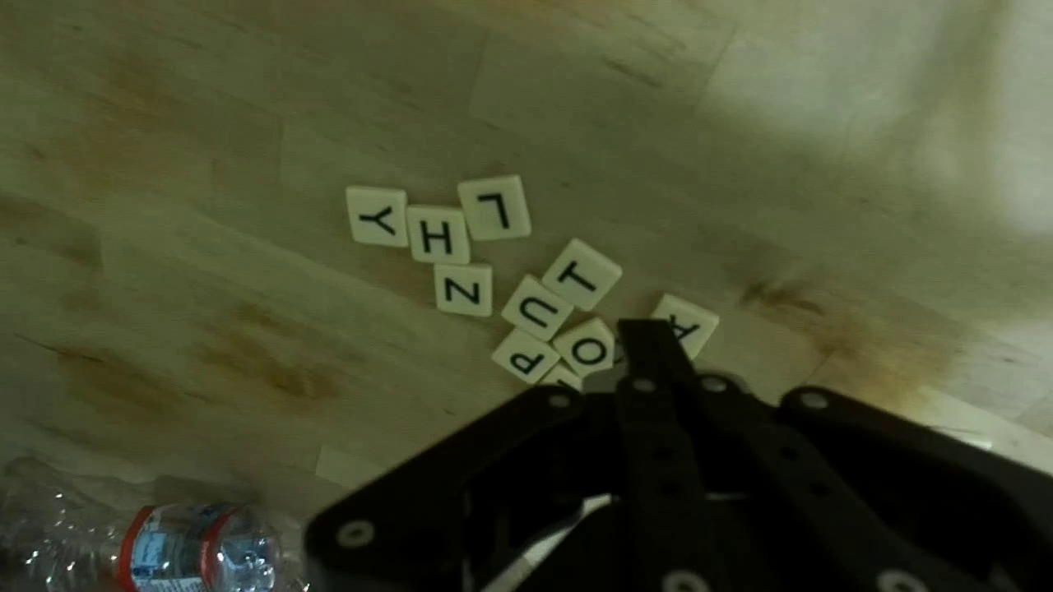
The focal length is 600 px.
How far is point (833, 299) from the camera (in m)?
0.178
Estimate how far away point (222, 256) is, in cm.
21.4
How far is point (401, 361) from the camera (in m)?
0.226
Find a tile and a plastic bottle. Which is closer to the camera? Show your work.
Tile: at (582, 274), depth ≈ 18.5 cm
Plastic bottle: at (78, 545), depth ≈ 27.5 cm
Comparison: 18.5 < 27.5
Answer: tile
